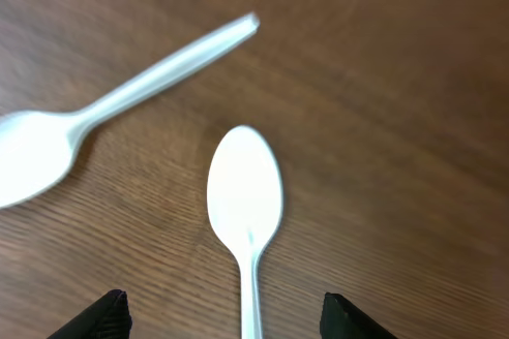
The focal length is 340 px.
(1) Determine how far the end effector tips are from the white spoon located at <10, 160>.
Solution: Around 12 centimetres, I'd say.
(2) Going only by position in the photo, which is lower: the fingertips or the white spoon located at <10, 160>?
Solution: In the photo, the fingertips appear lower than the white spoon located at <10, 160>.
